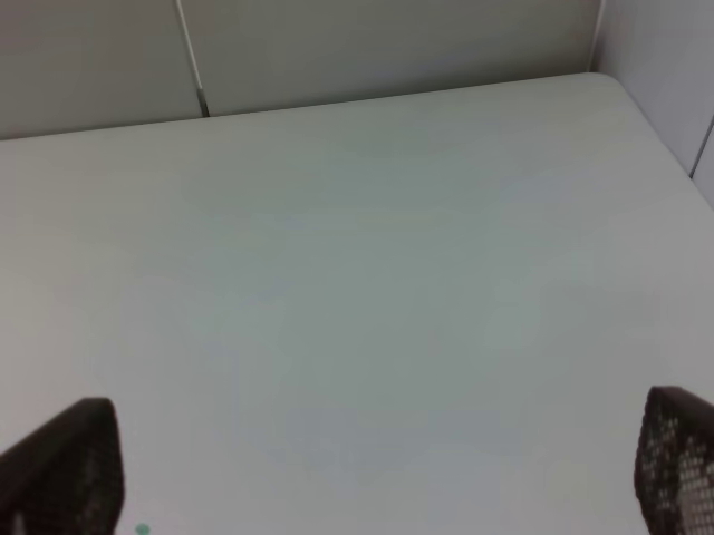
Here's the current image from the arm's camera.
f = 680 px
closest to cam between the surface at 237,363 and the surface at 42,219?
The surface at 237,363 is nearer the lens.

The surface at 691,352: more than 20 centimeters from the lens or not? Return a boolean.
True

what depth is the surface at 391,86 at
About 72.4 centimeters.

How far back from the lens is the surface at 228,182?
The camera is 59.4 centimeters from the surface at 228,182.

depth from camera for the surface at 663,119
Somewhere near 60.7 centimeters.

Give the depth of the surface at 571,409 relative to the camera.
That's 42.8 centimeters.

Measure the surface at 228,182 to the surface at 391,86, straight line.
Best guess: 23.1 centimeters.

